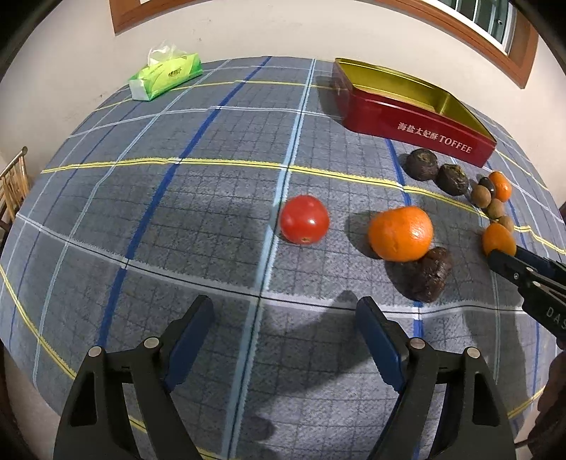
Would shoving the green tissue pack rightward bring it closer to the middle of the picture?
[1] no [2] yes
2
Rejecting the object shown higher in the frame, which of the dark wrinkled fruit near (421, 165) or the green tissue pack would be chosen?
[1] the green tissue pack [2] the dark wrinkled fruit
2
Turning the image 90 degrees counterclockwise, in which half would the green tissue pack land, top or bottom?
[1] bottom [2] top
1
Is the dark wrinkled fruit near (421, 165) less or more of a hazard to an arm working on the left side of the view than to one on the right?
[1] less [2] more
1
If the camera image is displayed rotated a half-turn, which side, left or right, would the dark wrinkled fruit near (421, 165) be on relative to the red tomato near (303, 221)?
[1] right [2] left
2
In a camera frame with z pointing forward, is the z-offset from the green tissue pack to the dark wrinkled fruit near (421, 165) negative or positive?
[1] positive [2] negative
2
